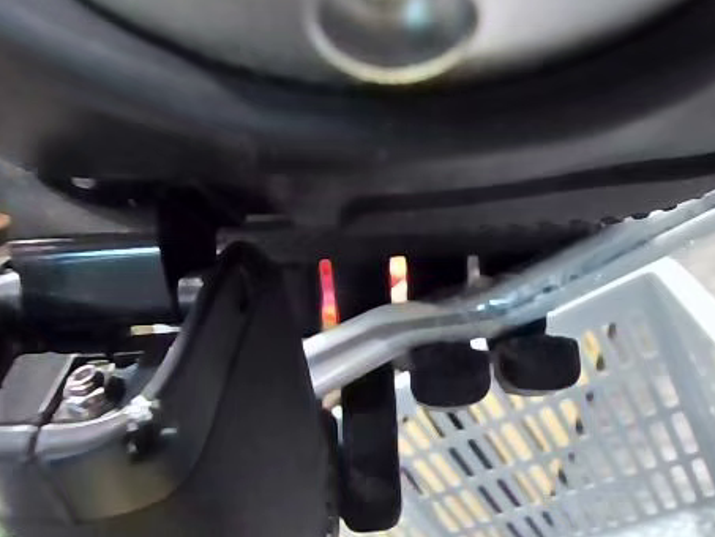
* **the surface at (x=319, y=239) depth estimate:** 8 cm
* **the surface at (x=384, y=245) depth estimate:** 8 cm
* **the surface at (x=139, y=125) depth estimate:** 5 cm
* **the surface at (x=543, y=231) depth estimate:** 9 cm
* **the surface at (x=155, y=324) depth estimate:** 6 cm
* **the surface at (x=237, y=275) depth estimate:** 6 cm
